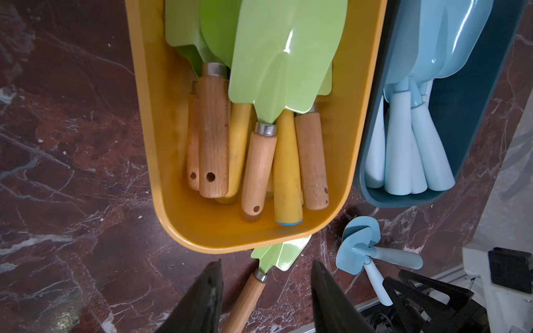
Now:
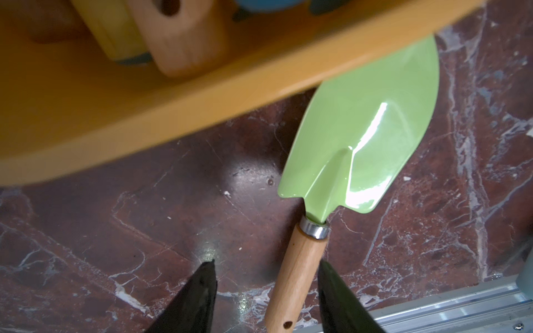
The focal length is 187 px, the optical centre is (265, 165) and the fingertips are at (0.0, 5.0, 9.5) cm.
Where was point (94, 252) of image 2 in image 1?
[114, 284]
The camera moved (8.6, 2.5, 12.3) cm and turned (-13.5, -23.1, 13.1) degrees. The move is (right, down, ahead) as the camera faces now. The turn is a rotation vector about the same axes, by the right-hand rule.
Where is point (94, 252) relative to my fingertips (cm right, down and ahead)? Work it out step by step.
Same point in image 1: (114, 284)
Lens distortion: small
With the camera's turn undone = (114, 284) rotated by (13.5, 23.1, -13.1) degrees = (238, 231)
Parallax in x = 238 - 94 = 144 px
Pixels from centre = 238 - 265 = -27 px
Depth = (focal length · move right - pixels from centre · move ahead) / parallax = (187 · 8.6 - (-27) · 12.3) / 144 = (1608.2 - (-332.1)) / 144 = 1940.3 / 144 = 13.5 cm
Right of the camera ≈ -12.4 cm
Down from the camera ≈ 5.9 cm
Offset = (right, down, depth) - fingertips = (-12.4, 5.9, 13.5) - (0.0, 5.0, 9.5) = (-12.4, 0.9, 4.0) cm
Between the fingers? no
